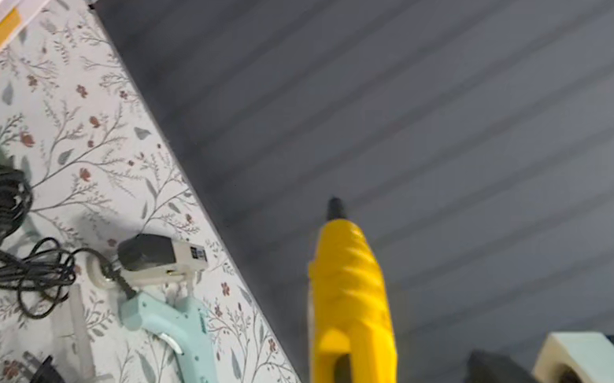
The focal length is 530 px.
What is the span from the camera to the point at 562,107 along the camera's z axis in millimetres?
637

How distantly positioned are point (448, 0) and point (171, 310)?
1.462 feet

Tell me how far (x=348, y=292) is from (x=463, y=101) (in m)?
0.495

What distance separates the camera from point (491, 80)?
0.645m

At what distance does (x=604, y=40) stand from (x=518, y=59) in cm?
8.1

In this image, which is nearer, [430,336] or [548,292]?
[548,292]

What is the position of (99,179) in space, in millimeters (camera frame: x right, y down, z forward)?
(-227, -11, 557)

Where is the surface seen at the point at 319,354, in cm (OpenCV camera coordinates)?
(0.2, 5.1, 20.1)

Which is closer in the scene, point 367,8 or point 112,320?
point 112,320

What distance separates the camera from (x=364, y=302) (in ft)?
0.690

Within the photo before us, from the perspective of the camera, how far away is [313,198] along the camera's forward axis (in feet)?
2.454

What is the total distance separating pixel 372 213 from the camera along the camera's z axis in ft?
2.400

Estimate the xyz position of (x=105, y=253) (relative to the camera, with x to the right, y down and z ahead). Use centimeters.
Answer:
(-20.4, 5.9, 52.8)

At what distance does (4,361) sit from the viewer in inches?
15.88

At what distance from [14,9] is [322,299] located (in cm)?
23.2

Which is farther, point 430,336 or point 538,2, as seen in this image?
point 430,336

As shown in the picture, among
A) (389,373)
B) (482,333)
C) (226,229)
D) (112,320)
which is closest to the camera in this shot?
(389,373)

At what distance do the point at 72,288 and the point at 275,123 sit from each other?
14.11 inches

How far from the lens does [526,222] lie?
0.686 m

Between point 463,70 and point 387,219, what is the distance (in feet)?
0.652

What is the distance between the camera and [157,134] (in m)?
0.686

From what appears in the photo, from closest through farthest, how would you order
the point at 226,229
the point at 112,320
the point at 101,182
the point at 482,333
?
the point at 112,320, the point at 101,182, the point at 482,333, the point at 226,229

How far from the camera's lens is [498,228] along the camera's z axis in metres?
0.696
